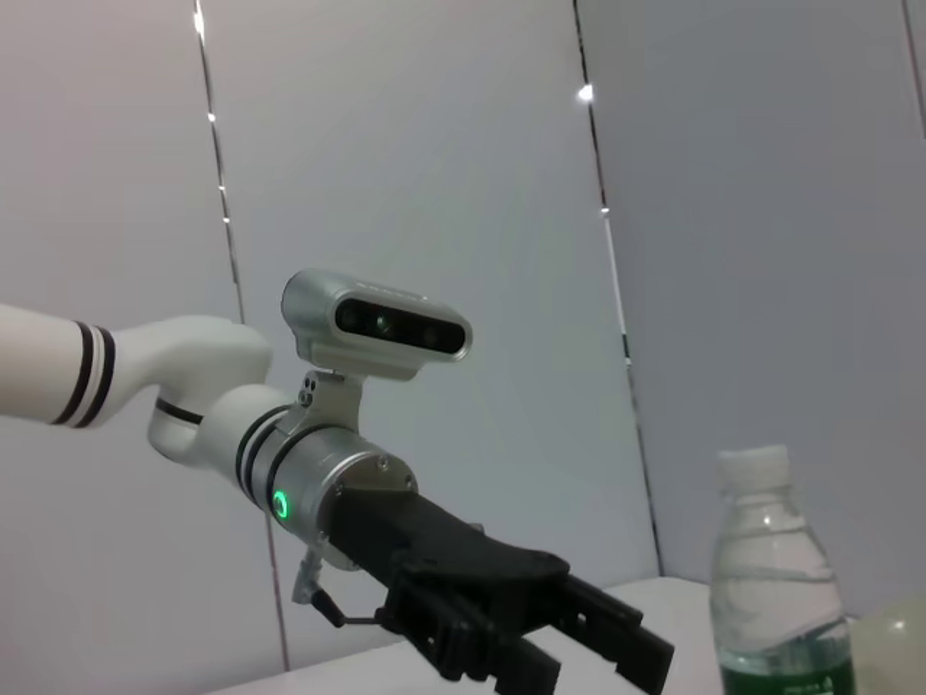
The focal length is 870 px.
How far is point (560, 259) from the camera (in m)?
0.935
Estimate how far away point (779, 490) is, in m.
0.397
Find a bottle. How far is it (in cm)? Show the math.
Pixel: (782, 600)
Edges: (710, 582), (831, 567)
Span in the image = √((831 - 710)² + (582 - 567)²) = 122 px
Actual span ≈ 5.3 cm
Depth = focal length × actual span / span in the image = 870 × 5.3 / 122 = 37.8 cm
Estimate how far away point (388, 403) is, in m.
0.863
